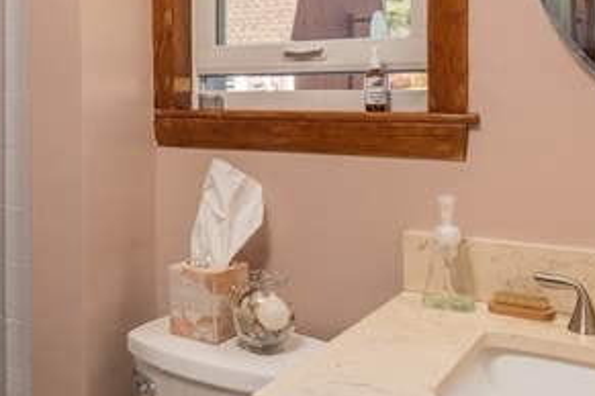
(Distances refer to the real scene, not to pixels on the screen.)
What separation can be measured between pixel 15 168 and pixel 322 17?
2.98ft

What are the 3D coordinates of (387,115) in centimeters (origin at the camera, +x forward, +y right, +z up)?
(134, 16, 16)

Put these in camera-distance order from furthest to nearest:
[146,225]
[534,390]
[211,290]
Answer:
[146,225], [211,290], [534,390]

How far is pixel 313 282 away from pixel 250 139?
0.32m

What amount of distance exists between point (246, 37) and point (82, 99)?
0.40 meters

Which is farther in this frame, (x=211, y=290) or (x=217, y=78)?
(x=217, y=78)

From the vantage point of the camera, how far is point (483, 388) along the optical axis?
109cm

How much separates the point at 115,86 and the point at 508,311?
86 cm

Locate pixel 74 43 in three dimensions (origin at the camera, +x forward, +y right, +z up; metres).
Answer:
(1.37, -0.45, 0.31)

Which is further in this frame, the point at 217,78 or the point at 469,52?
the point at 217,78

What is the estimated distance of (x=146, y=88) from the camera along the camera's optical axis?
5.09ft

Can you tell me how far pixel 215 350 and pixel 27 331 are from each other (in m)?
0.79

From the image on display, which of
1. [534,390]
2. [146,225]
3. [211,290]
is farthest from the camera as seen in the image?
[146,225]

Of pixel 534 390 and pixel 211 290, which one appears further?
pixel 211 290

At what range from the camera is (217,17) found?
62.4 inches

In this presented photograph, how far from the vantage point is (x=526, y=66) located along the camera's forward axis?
1240 mm

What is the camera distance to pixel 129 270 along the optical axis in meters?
1.53

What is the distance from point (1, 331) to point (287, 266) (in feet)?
2.92

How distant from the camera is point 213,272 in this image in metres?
1.34

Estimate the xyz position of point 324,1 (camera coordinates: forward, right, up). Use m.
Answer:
(1.48, 0.05, 0.41)

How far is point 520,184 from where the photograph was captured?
1.27 m

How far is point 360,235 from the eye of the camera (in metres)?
1.40

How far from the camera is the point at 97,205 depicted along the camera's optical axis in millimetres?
1430
